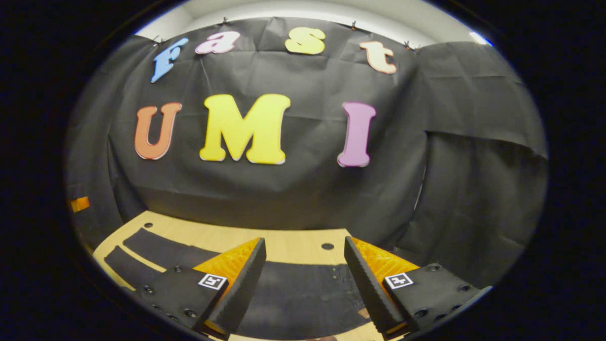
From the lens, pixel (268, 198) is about 61.8 centimetres away.
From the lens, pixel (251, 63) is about 50.7 centimetres away.
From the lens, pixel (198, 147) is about 54.3 centimetres away.
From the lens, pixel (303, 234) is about 66.3 centimetres away.
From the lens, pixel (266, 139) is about 57.9 centimetres away.
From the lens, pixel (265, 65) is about 52.0 centimetres away.
